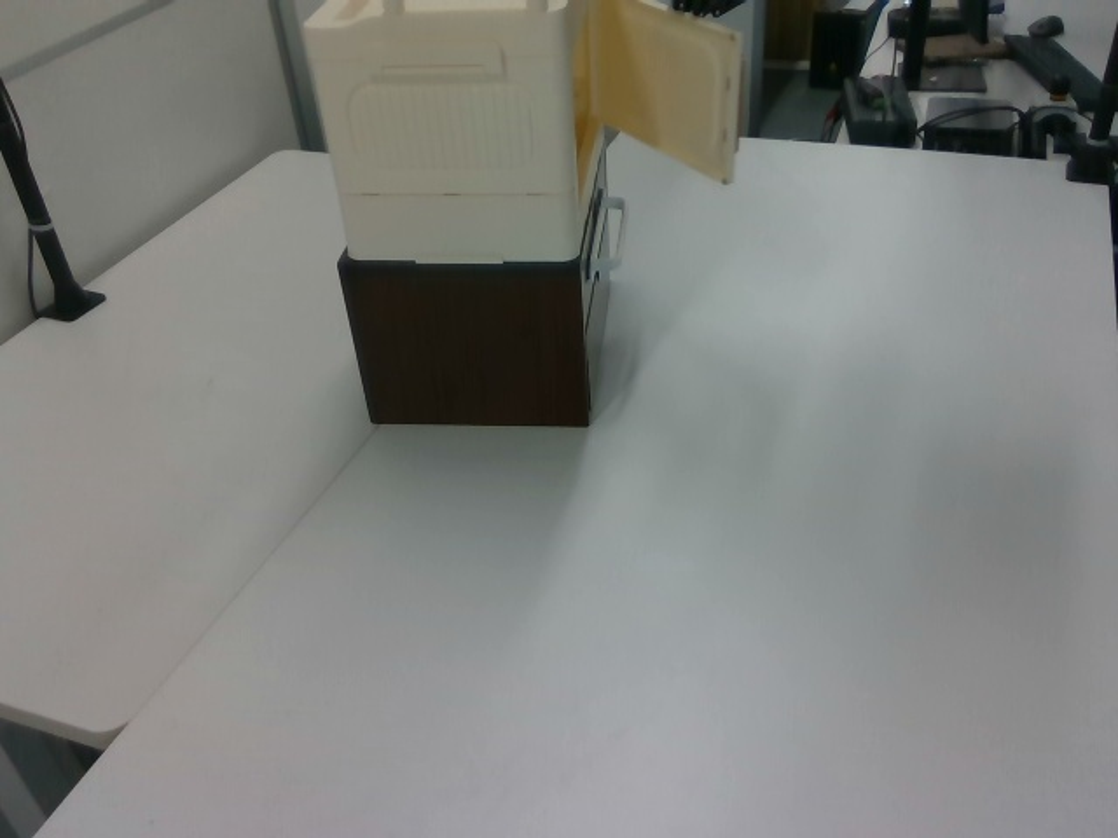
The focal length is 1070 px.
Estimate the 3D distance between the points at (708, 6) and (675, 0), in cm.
4.4
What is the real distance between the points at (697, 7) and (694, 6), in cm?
0.6
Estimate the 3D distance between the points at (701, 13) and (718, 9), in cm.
2.0
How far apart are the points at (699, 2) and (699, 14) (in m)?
0.018
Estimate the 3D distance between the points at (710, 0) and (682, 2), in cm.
3.3
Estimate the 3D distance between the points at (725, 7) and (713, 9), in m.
0.013
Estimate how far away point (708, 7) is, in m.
1.116
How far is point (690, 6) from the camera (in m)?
1.106
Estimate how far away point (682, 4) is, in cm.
109.8
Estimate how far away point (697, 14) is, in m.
1.122
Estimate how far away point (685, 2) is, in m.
1.098
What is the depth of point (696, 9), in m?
1.112
